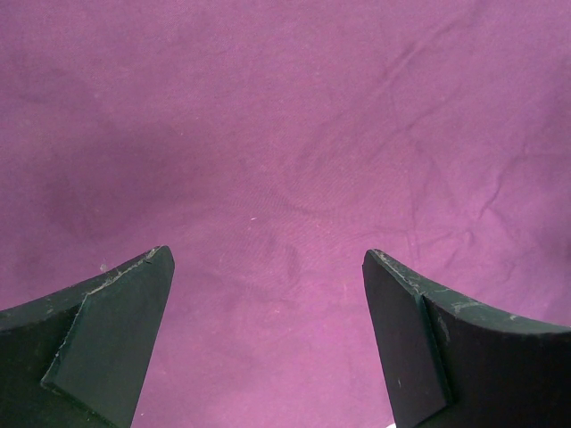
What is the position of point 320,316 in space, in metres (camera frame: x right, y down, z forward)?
(0.036, 0.085, 0.298)

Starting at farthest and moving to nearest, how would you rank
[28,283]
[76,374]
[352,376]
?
[352,376], [28,283], [76,374]

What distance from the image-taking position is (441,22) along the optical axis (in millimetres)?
259

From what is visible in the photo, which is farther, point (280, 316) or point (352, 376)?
point (352, 376)

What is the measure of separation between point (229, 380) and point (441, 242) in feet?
0.718

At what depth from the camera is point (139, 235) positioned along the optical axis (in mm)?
241

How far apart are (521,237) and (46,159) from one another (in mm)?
401

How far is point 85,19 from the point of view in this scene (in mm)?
202

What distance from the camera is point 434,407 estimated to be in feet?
0.268

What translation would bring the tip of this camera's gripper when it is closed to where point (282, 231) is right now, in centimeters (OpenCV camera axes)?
(0.8, -0.6, 11.9)

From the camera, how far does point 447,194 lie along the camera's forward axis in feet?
0.984

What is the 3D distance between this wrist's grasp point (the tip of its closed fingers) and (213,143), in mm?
119

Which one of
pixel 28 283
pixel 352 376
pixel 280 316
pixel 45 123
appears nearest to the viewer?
pixel 45 123

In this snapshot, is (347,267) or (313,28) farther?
(347,267)

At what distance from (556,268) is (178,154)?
15.31 inches

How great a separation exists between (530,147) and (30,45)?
1.268 ft

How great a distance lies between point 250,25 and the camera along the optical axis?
8.89 inches

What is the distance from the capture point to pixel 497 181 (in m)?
0.311

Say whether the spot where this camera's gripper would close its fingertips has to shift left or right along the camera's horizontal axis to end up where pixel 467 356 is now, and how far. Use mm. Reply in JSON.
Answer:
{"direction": "right", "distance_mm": 42}

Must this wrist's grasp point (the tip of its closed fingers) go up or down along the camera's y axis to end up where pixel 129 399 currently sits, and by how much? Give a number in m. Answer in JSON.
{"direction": "down", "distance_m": 0.041}

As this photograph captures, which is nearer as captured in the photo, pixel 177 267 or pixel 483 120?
pixel 177 267

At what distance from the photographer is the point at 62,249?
230 millimetres

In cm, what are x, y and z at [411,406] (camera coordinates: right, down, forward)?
(3.6, 5.2, 9.5)

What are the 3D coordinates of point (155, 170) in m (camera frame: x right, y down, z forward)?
(-0.082, -0.031, 0.233)

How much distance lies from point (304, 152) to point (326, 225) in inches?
2.39

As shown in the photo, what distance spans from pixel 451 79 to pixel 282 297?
0.218 meters

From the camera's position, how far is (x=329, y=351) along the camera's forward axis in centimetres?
31.0
